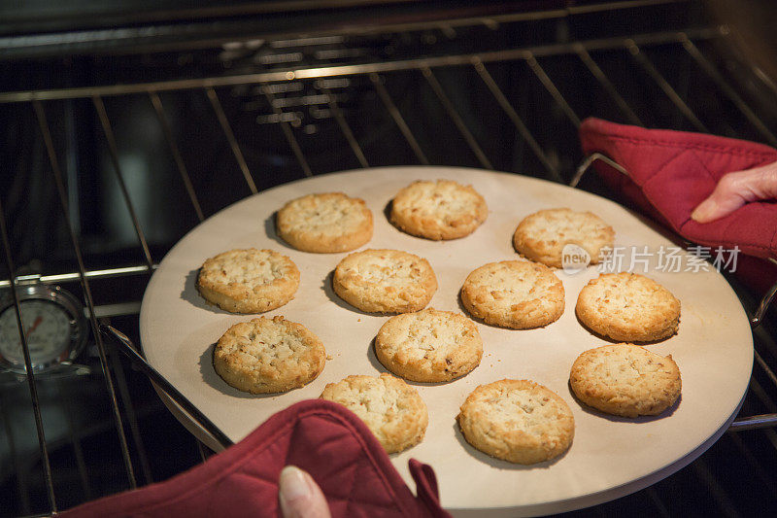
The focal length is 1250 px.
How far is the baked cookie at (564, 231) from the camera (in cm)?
82.1
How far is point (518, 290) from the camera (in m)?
0.765
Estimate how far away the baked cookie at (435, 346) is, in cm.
72.5
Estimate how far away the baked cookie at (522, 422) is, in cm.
67.4
